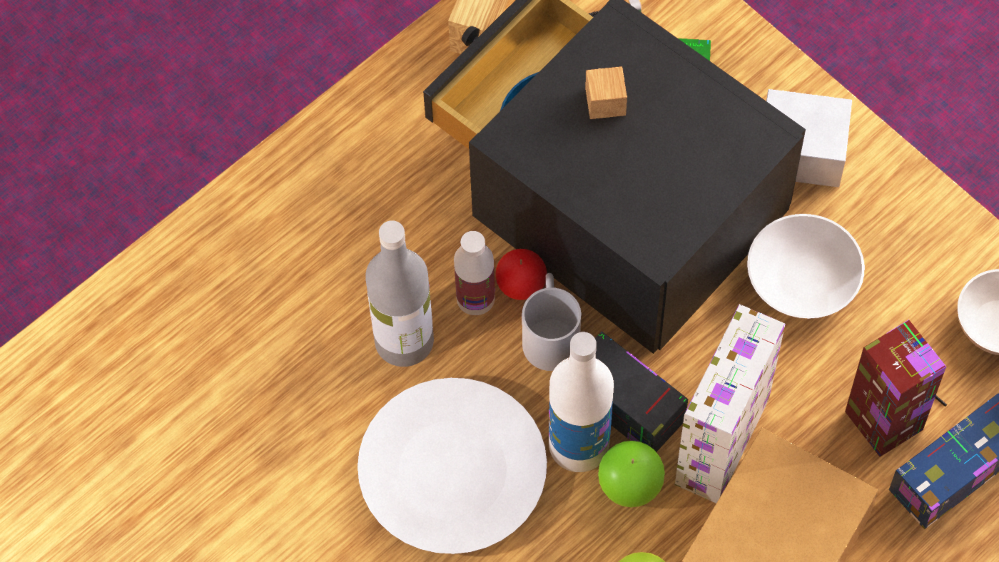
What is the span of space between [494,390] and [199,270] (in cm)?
42.7

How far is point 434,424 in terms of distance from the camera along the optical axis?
307.2 centimetres

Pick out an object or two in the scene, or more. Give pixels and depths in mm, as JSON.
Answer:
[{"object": "cube", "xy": [606, 93], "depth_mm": 3008}]

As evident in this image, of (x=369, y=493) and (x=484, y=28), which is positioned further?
(x=484, y=28)

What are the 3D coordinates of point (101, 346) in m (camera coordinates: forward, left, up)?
(3.131, 0.510, -0.085)

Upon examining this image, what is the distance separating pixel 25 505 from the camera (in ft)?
9.962

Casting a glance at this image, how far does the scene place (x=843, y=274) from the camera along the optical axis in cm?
314.8

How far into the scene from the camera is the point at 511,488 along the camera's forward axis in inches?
119.25

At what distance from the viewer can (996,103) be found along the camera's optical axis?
14.263ft

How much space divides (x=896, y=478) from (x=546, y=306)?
1.603 ft

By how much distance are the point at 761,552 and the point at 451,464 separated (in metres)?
0.411

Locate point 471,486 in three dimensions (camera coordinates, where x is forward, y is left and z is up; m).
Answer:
(3.035, 0.035, -0.256)

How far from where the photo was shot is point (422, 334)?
3050mm

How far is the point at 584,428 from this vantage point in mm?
2918

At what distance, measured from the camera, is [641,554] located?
9.612 ft

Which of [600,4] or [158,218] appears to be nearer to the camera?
[600,4]

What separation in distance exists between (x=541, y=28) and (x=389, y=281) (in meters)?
0.474
